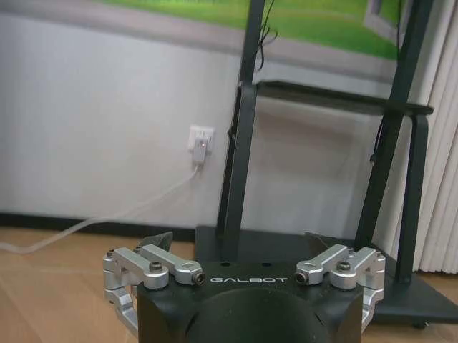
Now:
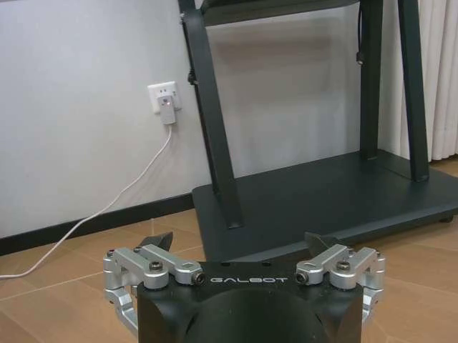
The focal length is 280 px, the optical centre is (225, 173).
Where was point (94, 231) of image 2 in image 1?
[97, 234]
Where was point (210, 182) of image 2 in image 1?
[214, 225]
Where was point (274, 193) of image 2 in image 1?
[269, 252]
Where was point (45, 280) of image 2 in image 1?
[41, 263]
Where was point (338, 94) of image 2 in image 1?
[348, 184]
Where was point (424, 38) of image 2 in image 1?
[429, 161]
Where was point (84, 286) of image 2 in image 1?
[74, 280]
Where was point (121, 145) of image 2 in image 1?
[150, 167]
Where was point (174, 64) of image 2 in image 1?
[219, 117]
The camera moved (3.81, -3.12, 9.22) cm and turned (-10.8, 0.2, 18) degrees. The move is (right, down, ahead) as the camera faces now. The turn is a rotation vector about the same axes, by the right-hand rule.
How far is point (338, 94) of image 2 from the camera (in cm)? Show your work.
Match in image 1: (348, 184)
Lens distortion: small
Without the rotation = (348, 184) rotated by (10.8, -0.2, -18) degrees = (339, 92)
Shift in y = 92 − 94 = -2 px, too small to triangulate
Estimated depth ≈ 98.5 cm
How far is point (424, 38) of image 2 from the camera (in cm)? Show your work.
Match in image 1: (429, 161)
Lens distortion: small
Without the rotation = (429, 161) rotated by (10.8, -0.2, -18) degrees = (415, 42)
Shift in x = 415 − 424 = -9 px, too small to triangulate
Estimated depth ≈ 83.0 cm
